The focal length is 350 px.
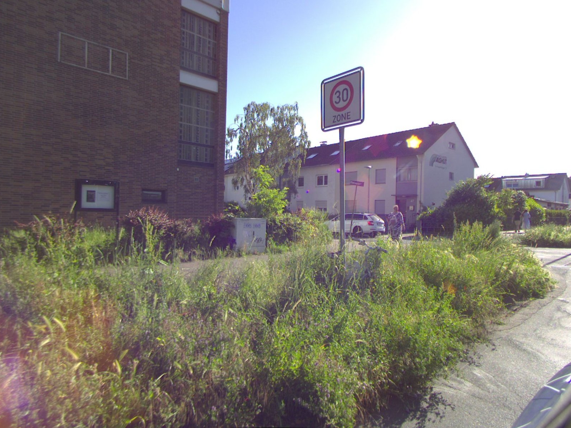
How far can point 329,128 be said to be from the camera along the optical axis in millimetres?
4675

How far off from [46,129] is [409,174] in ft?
88.9

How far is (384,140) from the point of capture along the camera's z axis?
35816 millimetres

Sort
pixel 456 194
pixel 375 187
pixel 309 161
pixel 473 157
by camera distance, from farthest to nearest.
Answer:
pixel 309 161, pixel 473 157, pixel 375 187, pixel 456 194

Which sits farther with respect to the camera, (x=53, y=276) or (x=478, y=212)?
(x=478, y=212)

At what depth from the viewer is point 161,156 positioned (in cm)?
1311

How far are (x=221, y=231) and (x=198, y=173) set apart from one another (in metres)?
4.82

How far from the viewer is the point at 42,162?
1050 centimetres

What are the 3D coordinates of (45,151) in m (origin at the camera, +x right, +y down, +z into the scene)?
(-7.37, -1.86, 10.57)

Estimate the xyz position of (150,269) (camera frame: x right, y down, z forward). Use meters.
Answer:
(-2.96, 1.17, 7.65)

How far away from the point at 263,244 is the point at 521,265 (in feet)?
21.5

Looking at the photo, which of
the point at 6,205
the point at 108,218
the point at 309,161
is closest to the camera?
the point at 6,205

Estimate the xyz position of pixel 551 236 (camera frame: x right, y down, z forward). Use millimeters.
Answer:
(12806, 1052, 17604)

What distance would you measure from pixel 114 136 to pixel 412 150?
2464cm

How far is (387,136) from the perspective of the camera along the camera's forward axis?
36658 mm

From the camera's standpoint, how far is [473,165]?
1397 inches

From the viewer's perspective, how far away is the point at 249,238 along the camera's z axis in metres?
10.6

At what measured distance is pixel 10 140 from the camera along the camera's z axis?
32.7 feet

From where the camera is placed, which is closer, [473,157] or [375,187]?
[375,187]

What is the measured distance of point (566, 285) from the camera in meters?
7.54

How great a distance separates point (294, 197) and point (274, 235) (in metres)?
30.2

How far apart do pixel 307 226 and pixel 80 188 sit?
7462 millimetres
